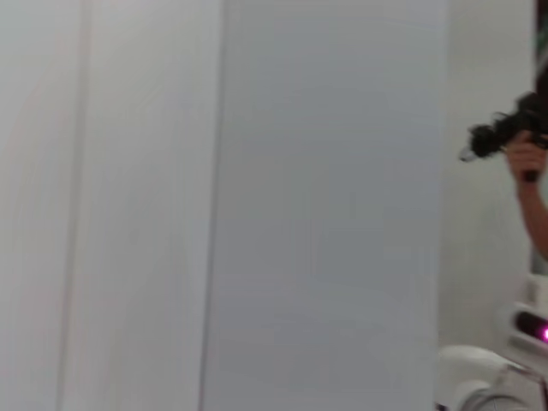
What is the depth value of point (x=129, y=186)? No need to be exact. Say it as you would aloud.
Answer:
six hundred fifty-three millimetres
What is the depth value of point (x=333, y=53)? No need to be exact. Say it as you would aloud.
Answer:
nine hundred twenty-two millimetres
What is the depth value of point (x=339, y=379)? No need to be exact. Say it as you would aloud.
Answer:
eight hundred fifty-six millimetres
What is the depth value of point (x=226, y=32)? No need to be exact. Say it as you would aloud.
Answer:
nine hundred sixty-one millimetres
